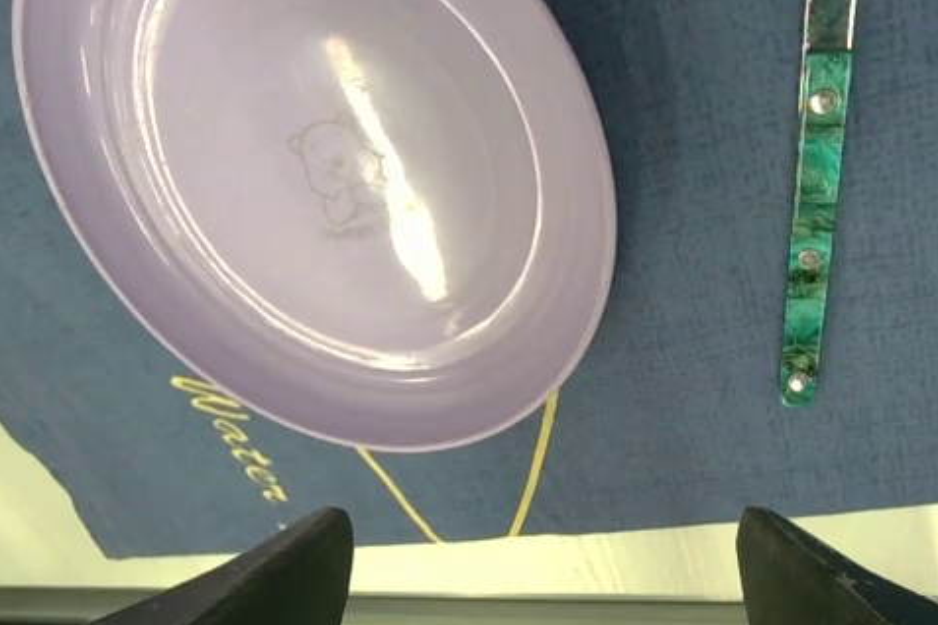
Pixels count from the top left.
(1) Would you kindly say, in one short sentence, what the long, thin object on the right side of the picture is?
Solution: It looks like a green utensil handle with three silver rivets.
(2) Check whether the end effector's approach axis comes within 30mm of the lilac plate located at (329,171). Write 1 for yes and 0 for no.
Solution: 0
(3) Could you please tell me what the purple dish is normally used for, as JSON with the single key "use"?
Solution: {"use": "holding food"}
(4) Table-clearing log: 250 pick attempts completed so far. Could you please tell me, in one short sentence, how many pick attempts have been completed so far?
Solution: So far, 250 pick attempts have been completed.
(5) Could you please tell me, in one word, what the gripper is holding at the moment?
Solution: Nothing
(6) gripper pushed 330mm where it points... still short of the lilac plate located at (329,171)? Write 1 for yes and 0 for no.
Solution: 0
